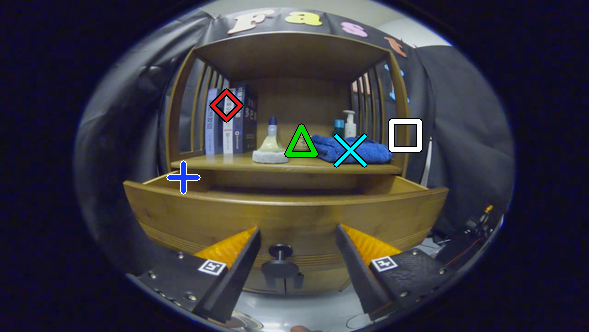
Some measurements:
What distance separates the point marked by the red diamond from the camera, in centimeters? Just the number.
40.2

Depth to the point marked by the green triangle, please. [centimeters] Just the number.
48.3

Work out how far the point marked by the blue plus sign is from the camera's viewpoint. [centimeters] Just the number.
28.3

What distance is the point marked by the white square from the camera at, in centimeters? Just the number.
26.6

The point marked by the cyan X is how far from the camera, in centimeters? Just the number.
29.3

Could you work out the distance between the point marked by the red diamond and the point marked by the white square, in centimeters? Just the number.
51.3

